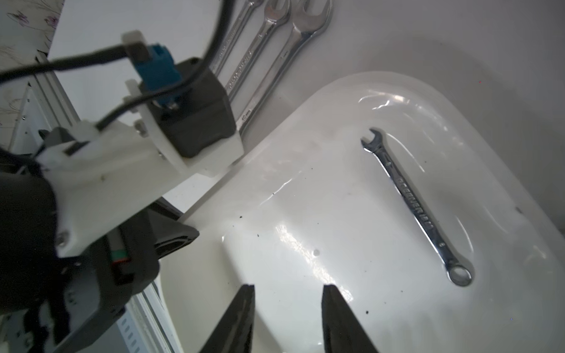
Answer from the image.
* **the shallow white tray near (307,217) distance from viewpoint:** 7.4 inches.
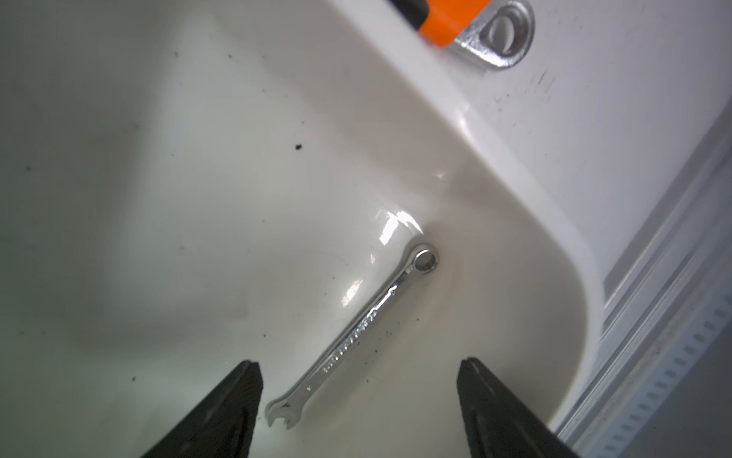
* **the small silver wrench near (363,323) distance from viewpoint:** 5.1 inches.
